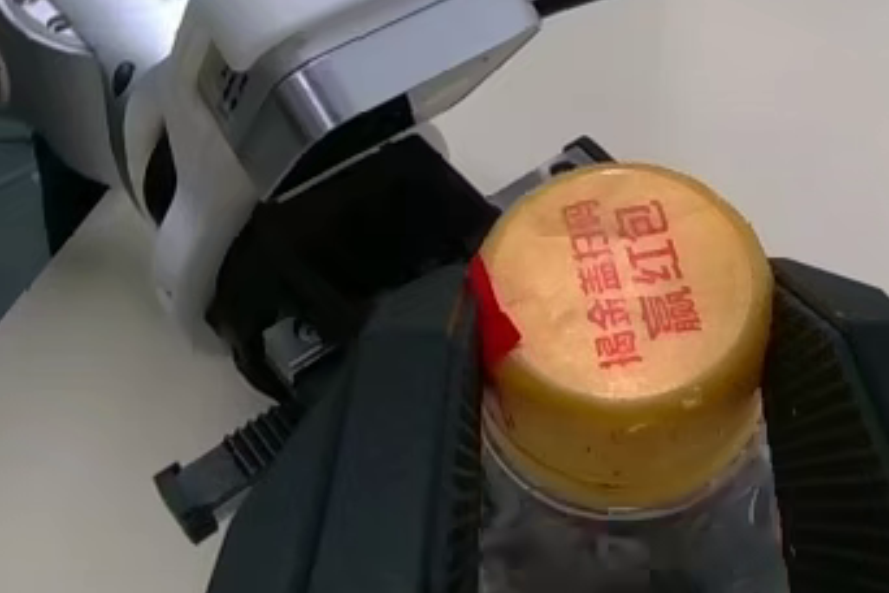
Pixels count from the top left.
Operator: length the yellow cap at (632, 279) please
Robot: around 33mm
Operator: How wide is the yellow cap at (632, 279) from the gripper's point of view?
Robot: around 21mm
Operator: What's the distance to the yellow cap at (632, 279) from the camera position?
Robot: around 94mm
